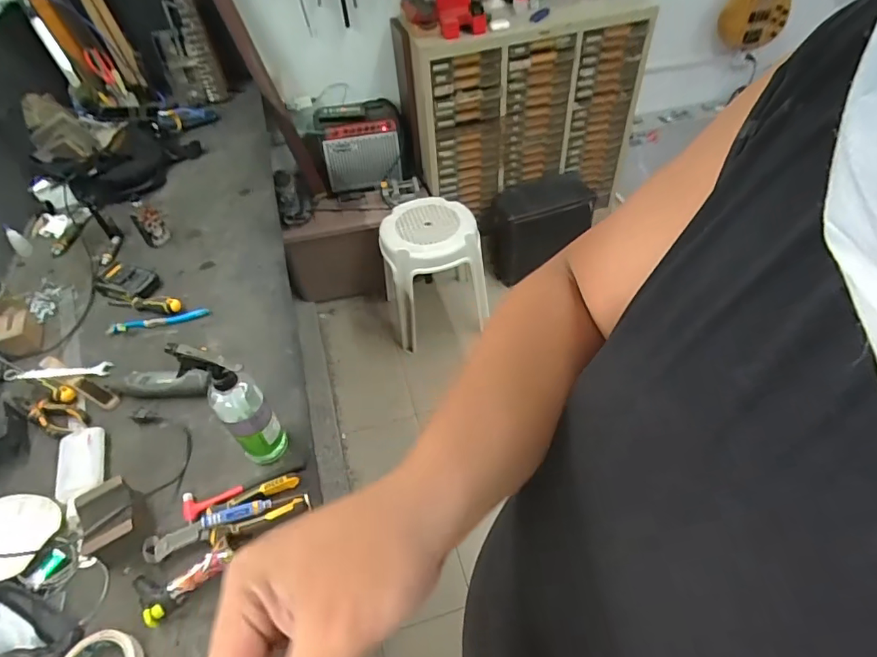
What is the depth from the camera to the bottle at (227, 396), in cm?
70.8
